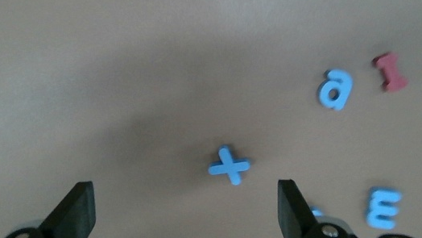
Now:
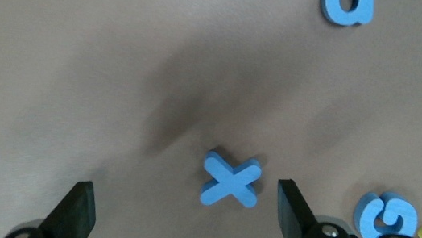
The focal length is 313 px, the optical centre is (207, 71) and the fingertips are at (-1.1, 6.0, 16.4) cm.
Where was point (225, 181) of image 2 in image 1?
[227, 164]
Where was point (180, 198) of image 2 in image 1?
[195, 165]
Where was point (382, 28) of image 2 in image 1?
[346, 115]
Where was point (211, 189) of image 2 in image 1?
[217, 166]
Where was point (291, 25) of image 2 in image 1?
[297, 94]
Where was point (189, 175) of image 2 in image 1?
[206, 154]
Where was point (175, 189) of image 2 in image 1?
[196, 159]
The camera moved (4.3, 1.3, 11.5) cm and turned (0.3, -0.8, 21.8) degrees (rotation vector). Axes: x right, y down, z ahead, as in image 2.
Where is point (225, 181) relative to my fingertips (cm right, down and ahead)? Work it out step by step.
In image 1: (227, 164)
Lens distortion: small
With the camera's turn undone = (227, 164) rotated by (-0.3, 0.8, -21.8) degrees = (265, 151)
Shift in x = 265 - 225 = 40 px
Pixels from centre = 265 - 207 = 58 px
Depth = (focal length * move right - pixels from centre * move ahead) / shift = (313 * 4.3 - 58 * 11.5) / 40 = (1345.9 - 667) / 40 = 678.9 / 40 = 17.0 cm
Right of the camera = (x - centre x) * depth / focal length = (225 - 207) * 17.0 / 313 = 1.0 cm
Down from the camera = (y - centre y) * depth / focal length = (181 - 71) * 17.0 / 313 = 6.0 cm
Offset = (right, down, depth) - fingertips = (1.0, 6.0, 17.0) - (-1.1, 6.0, 16.4) = (2.1, 0.0, 0.6) cm
Would closing now pinch that exact spot? maybe
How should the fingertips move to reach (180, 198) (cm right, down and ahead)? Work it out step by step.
In image 1: (195, 165)
Lens distortion: small
With the camera's turn undone = (195, 165) rotated by (-0.3, 0.8, -21.8) degrees = (235, 164)
Shift in x = 235 - 180 = 55 px
Pixels from centre = 235 - 207 = 28 px
Depth = (focal length * move right - pixels from centre * move ahead) / shift = (313 * 4.3 - 28 * 11.5) / 55 = (1345.9 - 322) / 55 = 1023.9 / 55 = 18.6 cm
Right of the camera = (x - centre x) * depth / focal length = (180 - 207) * 18.6 / 313 = -1.6 cm
Down from the camera = (y - centre y) * depth / focal length = (198 - 71) * 18.6 / 313 = 7.5 cm
Offset = (right, down, depth) - fingertips = (-1.6, 7.5, 18.6) - (-1.1, 6.0, 16.4) = (-0.5, 1.5, 2.2) cm
Would closing now pinch that exact spot? no
